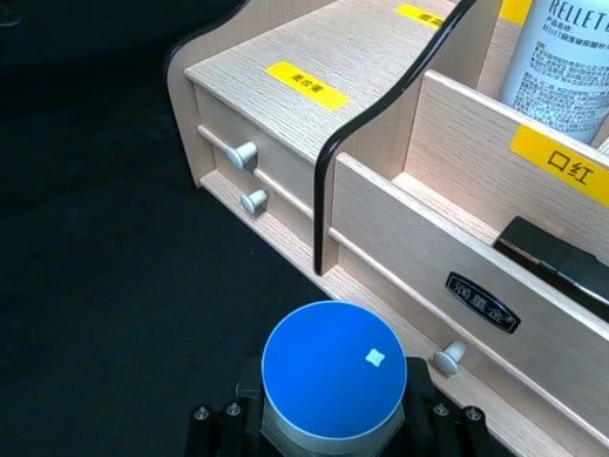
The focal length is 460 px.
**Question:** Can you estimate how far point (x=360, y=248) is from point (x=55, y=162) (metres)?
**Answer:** About 0.231 metres.

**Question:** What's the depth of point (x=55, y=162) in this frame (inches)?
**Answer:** About 12.7 inches.

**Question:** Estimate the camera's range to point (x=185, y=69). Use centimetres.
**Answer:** About 24.7 centimetres.

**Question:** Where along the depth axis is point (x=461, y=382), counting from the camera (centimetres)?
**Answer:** About 21.3 centimetres.

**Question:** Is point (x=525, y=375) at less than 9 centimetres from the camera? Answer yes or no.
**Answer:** No.

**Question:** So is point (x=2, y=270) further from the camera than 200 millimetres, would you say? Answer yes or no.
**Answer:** Yes.

